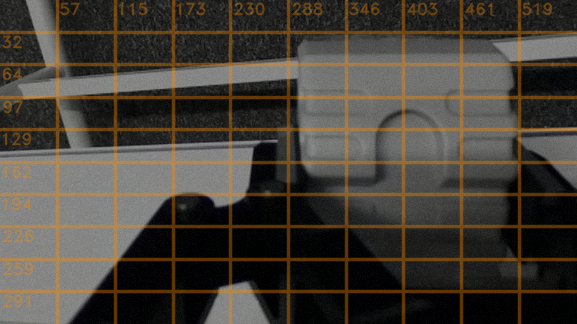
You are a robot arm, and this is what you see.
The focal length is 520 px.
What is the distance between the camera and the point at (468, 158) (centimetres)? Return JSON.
{"result_cm": 14.9}
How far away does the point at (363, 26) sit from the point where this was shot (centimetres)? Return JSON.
{"result_cm": 85.9}
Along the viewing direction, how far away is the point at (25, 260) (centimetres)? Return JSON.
{"result_cm": 29.5}
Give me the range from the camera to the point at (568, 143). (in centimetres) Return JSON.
{"result_cm": 22.0}
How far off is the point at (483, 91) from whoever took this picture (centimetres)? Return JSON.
{"result_cm": 15.0}
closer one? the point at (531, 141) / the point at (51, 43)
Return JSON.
{"result": "point at (531, 141)"}
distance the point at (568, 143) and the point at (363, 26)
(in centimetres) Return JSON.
{"result_cm": 67.5}
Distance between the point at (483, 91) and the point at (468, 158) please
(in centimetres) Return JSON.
{"result_cm": 2.0}
